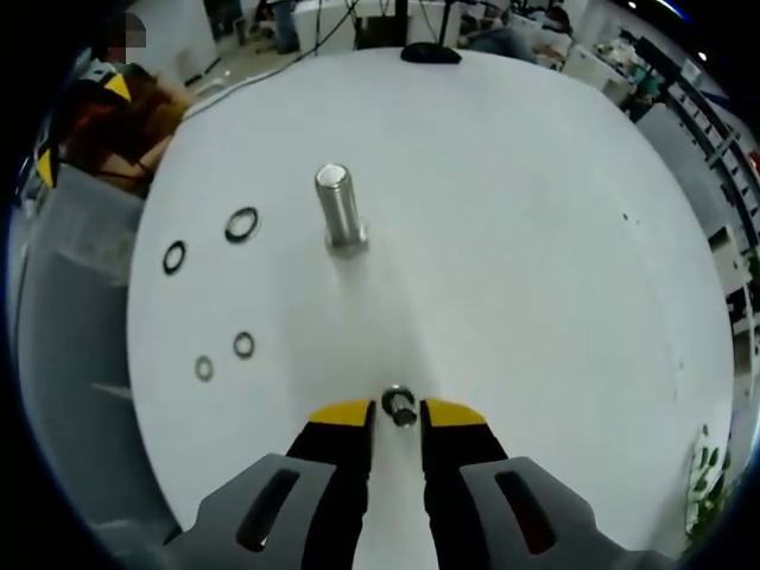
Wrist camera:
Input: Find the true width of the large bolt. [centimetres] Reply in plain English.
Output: Close to 2 cm.
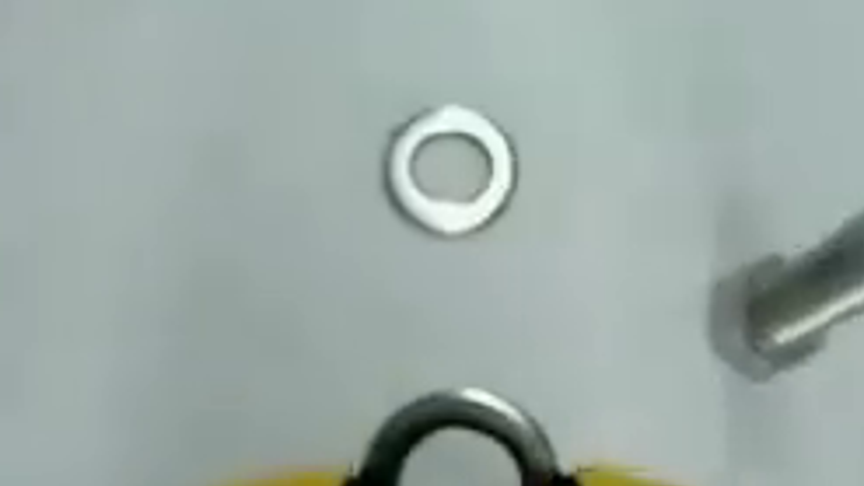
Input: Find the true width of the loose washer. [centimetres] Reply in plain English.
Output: Close to 3 cm.
